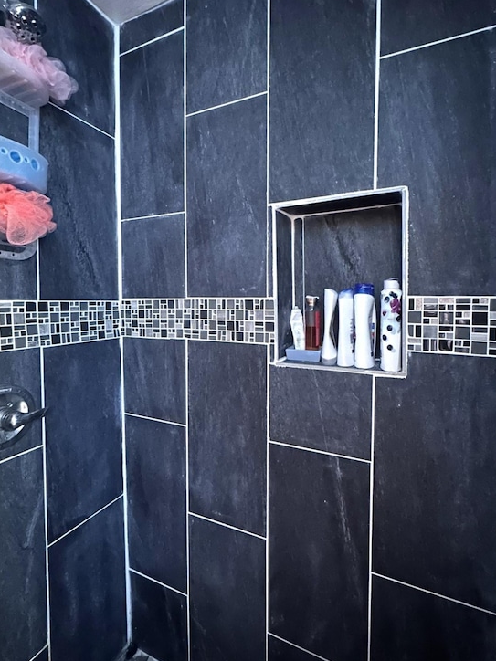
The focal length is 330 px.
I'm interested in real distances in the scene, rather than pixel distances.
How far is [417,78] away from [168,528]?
1.38 meters

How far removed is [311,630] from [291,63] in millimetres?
1444

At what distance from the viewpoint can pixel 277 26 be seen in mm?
784

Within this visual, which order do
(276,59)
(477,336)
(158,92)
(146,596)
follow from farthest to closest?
(146,596), (158,92), (276,59), (477,336)

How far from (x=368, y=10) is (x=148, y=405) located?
3.95ft

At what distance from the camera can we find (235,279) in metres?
0.91

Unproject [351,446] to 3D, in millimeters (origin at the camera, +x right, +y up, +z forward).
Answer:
(250, -277, 808)

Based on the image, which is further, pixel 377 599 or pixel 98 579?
pixel 98 579

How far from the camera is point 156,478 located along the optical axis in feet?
3.62

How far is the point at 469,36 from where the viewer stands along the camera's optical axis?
0.61m

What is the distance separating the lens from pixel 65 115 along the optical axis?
0.89 m

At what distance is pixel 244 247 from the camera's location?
89cm

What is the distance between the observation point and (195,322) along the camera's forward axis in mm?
985

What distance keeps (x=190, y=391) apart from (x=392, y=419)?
563 mm

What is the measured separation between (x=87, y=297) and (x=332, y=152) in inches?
31.4

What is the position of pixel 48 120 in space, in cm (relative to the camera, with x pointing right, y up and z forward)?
(-53, 56, 85)

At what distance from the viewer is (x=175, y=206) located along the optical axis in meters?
0.97

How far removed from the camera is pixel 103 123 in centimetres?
100

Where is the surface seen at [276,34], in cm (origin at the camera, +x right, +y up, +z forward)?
(7, 76, 79)

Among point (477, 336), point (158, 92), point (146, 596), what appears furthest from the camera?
point (146, 596)

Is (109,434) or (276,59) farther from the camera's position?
(109,434)

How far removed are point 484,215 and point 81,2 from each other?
1228 mm

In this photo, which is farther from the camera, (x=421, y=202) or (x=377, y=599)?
(x=377, y=599)
